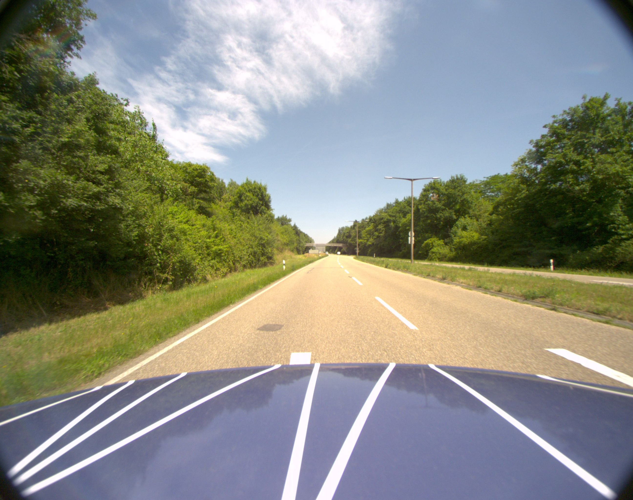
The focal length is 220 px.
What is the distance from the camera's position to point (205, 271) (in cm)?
1224

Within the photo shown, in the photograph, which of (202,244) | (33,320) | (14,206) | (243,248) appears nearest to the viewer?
(14,206)

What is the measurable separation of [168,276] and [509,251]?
32.2m

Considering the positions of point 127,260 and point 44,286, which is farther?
point 127,260

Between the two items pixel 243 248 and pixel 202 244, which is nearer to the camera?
pixel 202 244

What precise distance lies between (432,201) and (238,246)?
42303 millimetres

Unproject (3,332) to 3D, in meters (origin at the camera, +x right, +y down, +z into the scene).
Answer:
(-7.11, 1.81, 5.03)

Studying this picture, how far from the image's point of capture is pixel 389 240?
58.4 m

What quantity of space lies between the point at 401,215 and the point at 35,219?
55674 millimetres

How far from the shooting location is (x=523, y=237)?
24.1m

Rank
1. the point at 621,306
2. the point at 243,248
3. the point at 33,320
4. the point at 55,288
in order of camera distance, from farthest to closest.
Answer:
the point at 243,248, the point at 55,288, the point at 33,320, the point at 621,306

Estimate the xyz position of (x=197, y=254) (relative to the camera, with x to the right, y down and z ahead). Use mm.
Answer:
(-7153, 103, 13244)

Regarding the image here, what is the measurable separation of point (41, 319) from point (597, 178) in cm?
3084

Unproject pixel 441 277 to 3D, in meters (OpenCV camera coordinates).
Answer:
(6.87, 1.40, 12.36)

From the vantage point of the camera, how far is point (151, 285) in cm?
924

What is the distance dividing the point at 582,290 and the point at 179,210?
18926 millimetres

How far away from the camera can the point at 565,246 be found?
21.2m

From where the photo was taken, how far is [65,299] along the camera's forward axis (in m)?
6.86

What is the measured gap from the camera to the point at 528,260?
23064mm

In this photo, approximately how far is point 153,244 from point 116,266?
164cm

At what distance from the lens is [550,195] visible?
20321 mm

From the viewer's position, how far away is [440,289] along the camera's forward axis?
30.9 feet
